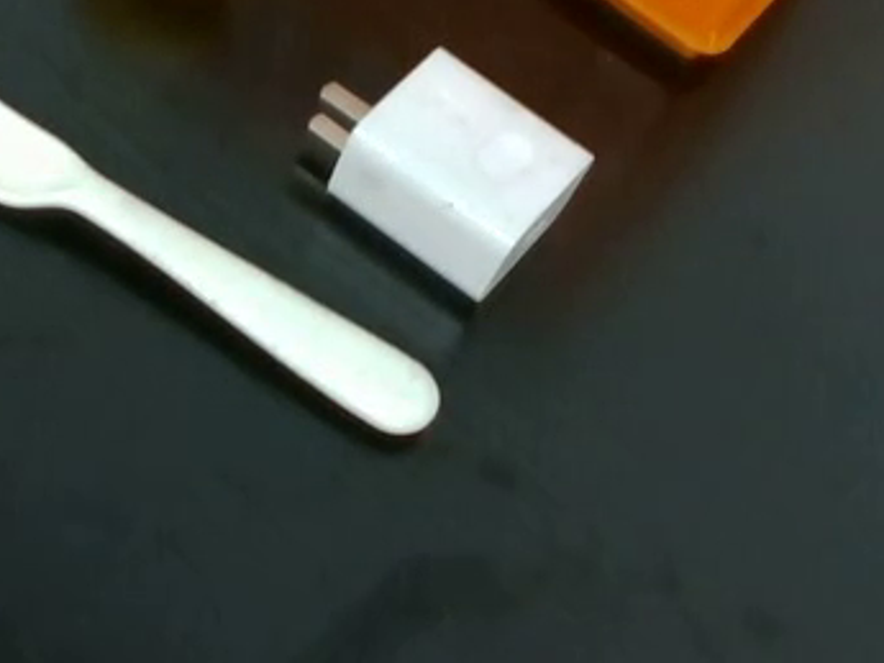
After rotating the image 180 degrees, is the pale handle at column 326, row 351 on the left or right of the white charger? right
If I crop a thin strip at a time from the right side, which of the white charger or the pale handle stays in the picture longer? the pale handle
